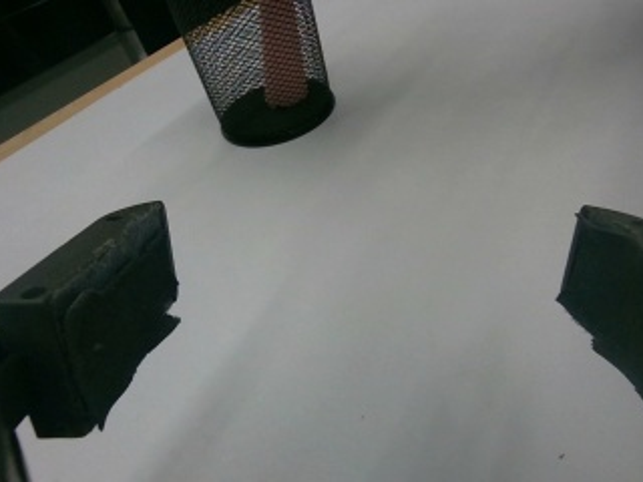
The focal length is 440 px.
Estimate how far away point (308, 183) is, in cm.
24.8
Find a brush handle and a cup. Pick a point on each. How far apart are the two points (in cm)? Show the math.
Brush handle: pixel (282, 51), depth: about 26.7 cm
Cup: pixel (262, 69), depth: about 27.1 cm
Offset across the image: about 1.6 cm
Depth offset = 27.1 - 26.7 = 0.4 cm
Distance = sqrt(offset across the image^2 + depth offset^2) = sqrt(1.6^2 + 0.4^2) = 1.6 cm
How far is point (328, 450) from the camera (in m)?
0.140
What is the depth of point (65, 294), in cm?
6.5
